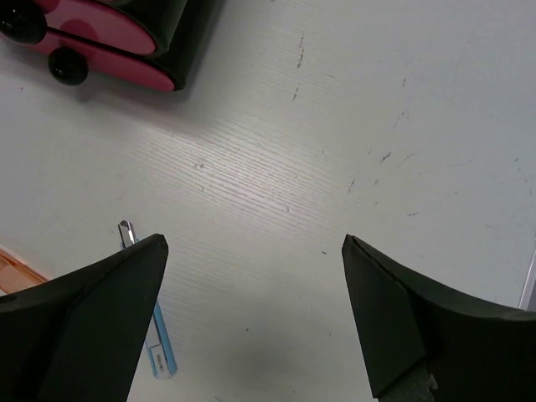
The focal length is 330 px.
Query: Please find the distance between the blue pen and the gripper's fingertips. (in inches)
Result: Approx. 8 inches
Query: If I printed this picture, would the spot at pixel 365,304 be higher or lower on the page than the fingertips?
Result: Lower
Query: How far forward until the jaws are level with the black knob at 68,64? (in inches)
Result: Approx. 7 inches
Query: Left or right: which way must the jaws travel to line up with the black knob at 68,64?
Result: Left
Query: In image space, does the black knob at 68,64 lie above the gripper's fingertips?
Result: Yes
